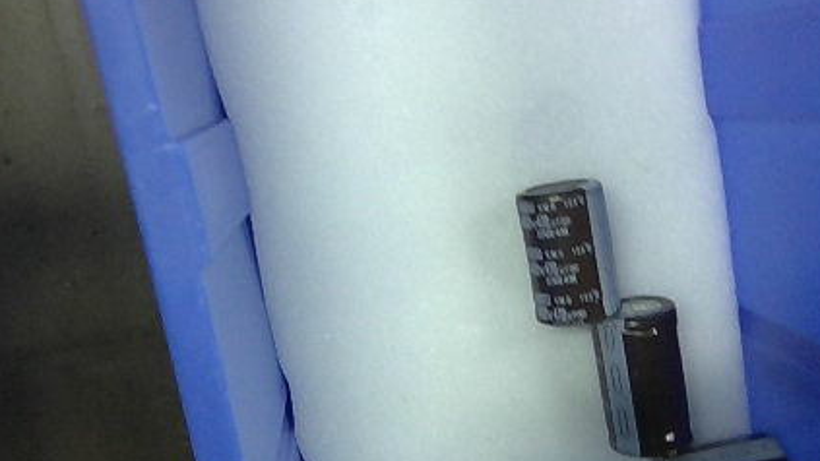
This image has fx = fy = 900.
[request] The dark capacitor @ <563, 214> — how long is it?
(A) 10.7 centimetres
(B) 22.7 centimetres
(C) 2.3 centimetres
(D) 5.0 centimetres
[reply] D
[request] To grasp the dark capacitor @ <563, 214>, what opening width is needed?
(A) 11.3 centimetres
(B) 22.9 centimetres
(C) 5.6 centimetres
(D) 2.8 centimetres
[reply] D
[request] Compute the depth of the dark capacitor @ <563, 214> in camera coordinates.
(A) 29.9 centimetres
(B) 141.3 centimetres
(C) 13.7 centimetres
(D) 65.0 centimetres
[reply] A
